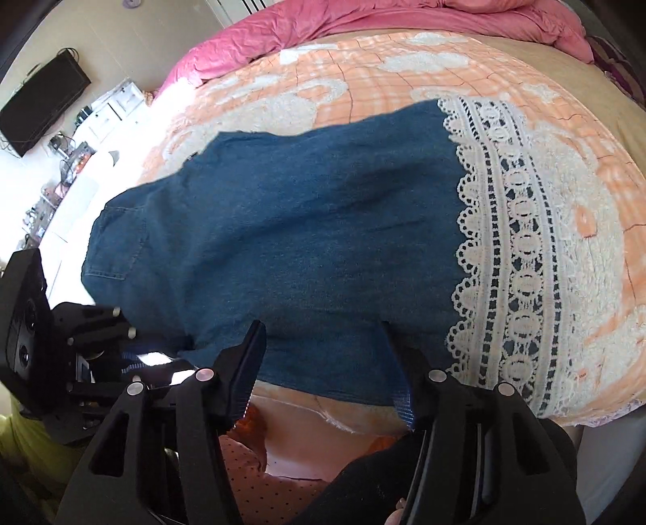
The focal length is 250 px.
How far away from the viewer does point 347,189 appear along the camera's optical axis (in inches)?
5.36

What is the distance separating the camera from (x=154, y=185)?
10.25 inches

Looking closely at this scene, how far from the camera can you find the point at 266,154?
193 millimetres

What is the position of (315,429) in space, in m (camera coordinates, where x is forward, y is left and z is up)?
(0.508, 0.014, -0.400)

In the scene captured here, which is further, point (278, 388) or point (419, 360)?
point (278, 388)

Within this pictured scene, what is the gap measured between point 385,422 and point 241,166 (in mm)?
225

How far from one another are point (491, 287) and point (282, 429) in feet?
2.01

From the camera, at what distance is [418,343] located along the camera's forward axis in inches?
4.04

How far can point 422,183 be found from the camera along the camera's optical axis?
12.5 centimetres

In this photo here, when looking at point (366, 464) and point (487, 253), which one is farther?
point (366, 464)

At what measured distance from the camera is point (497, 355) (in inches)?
3.36

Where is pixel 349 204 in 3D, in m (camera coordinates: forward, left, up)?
(0.138, -0.016, 0.034)

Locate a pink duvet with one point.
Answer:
(363, 19)

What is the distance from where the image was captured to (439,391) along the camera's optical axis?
65mm

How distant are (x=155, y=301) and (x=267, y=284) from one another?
0.407ft

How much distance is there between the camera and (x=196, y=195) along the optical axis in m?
0.22

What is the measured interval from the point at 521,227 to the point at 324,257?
4.23 inches

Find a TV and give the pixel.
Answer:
[40, 96]

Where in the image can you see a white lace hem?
(520, 259)

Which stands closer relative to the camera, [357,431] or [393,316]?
[393,316]
